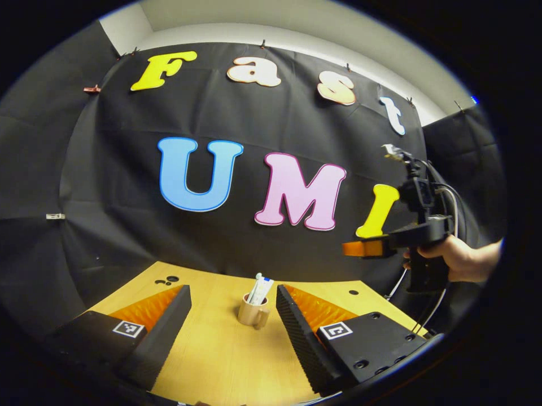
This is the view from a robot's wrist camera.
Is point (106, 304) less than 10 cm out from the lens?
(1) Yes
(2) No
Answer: 2
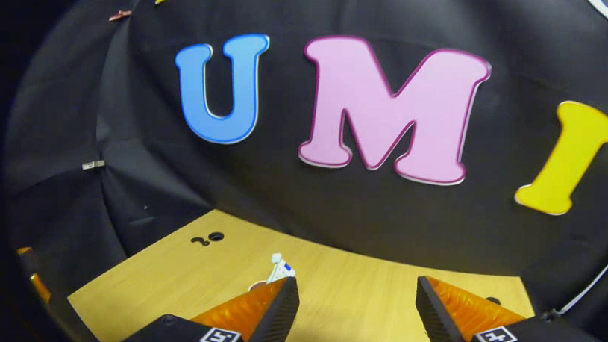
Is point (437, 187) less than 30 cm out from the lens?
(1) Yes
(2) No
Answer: 2
